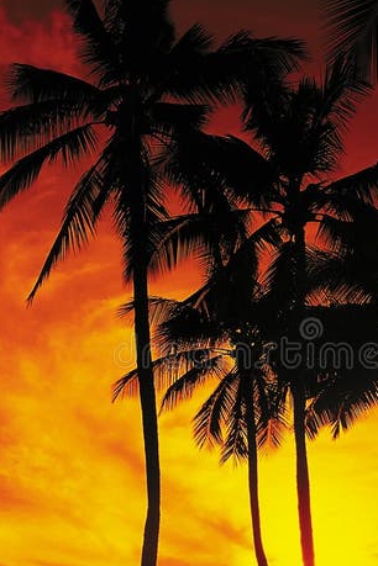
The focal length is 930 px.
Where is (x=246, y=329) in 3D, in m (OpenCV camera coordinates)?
(1.55, 1.26, 25.06)

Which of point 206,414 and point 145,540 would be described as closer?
point 145,540

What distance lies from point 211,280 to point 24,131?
5364mm

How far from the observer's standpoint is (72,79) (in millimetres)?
19481

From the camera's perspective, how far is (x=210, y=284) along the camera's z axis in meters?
22.0

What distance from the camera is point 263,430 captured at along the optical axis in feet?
92.3

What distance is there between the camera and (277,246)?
2154 cm

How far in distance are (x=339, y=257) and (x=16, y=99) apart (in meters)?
8.09

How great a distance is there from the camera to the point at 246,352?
2461cm

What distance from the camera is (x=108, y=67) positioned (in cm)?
1977

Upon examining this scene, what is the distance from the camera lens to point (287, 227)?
838 inches

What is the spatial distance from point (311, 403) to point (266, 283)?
5.58 m

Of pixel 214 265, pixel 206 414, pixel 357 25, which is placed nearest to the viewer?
pixel 357 25

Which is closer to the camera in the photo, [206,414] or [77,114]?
[77,114]

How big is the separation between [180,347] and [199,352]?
0.60 metres

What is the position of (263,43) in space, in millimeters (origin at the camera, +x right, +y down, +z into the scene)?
(1581, -5022, 19895)

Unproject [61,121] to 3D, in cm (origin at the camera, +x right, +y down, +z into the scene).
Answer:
(-266, -337, 2000)

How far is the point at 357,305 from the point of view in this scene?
22.9m

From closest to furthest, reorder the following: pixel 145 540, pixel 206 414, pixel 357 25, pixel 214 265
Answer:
pixel 357 25 → pixel 145 540 → pixel 214 265 → pixel 206 414

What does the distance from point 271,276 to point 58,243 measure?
4.78 m

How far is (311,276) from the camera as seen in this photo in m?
22.1

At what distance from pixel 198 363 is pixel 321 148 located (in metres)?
9.16

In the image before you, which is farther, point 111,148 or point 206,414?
point 206,414
